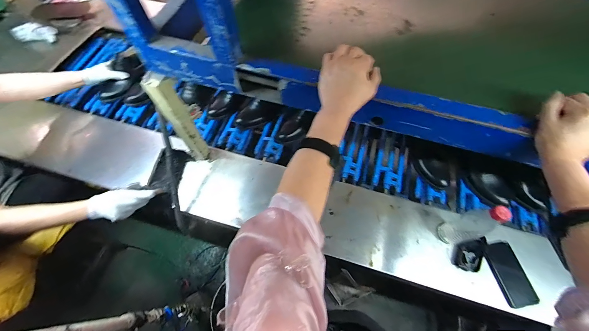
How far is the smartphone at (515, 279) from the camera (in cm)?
71.6
